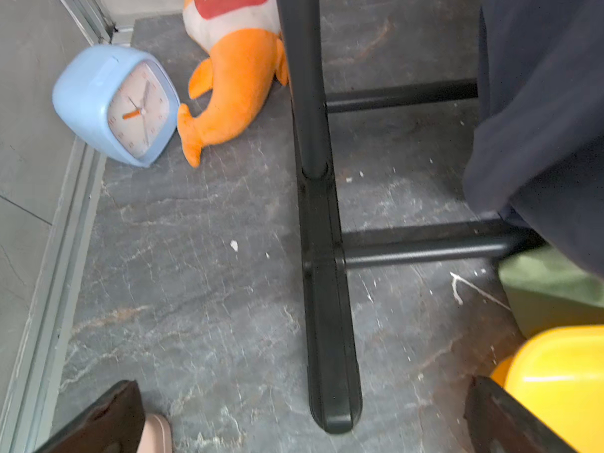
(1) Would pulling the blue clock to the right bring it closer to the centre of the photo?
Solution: yes
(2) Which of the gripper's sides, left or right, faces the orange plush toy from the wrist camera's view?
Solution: left
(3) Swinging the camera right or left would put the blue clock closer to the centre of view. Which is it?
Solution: left
